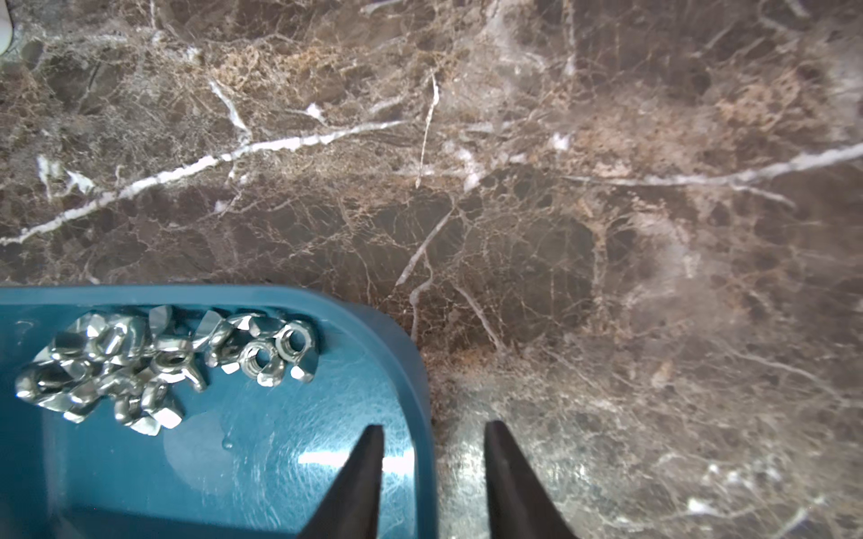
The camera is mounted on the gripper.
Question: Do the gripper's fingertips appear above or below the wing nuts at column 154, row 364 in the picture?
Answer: below

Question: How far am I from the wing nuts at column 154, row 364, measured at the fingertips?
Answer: 16 cm

